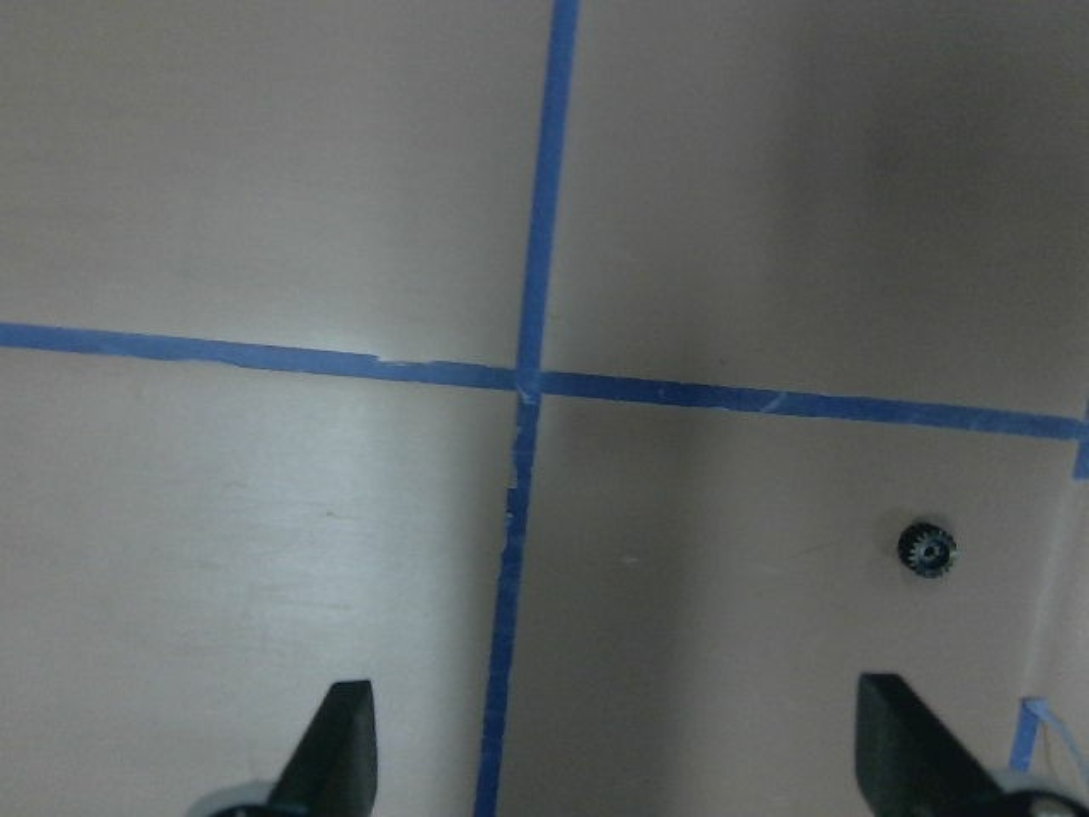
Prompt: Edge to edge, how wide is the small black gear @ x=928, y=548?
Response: The small black gear @ x=928, y=548: about 1.0 inches.

